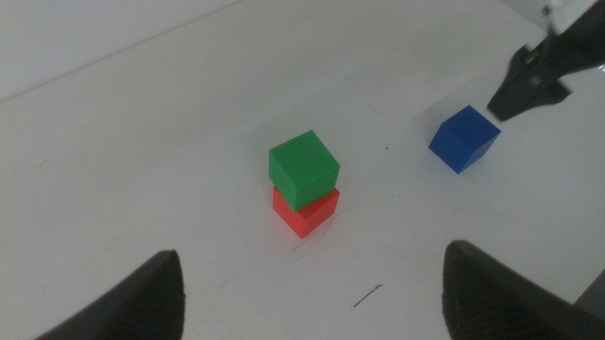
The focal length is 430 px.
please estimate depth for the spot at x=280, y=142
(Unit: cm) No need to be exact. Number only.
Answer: 55
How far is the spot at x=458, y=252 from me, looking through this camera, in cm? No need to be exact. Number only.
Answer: 11
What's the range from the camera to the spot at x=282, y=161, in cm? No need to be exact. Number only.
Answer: 39
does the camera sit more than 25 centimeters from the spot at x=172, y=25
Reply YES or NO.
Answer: YES
